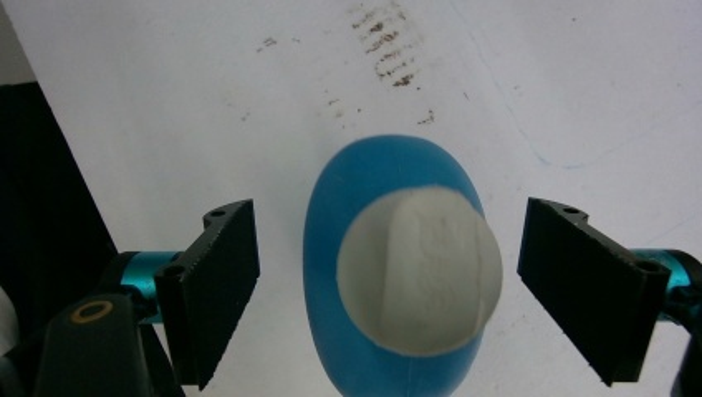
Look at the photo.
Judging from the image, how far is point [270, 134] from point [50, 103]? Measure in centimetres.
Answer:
16.2 centimetres.
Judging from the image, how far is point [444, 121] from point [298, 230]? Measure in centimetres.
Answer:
13.3 centimetres.
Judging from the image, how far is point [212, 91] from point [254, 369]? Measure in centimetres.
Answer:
20.0 centimetres.
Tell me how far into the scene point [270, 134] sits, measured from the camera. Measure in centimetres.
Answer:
26.1 centimetres.
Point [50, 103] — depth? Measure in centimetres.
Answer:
25.9 centimetres.
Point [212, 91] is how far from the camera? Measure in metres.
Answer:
0.262 metres.
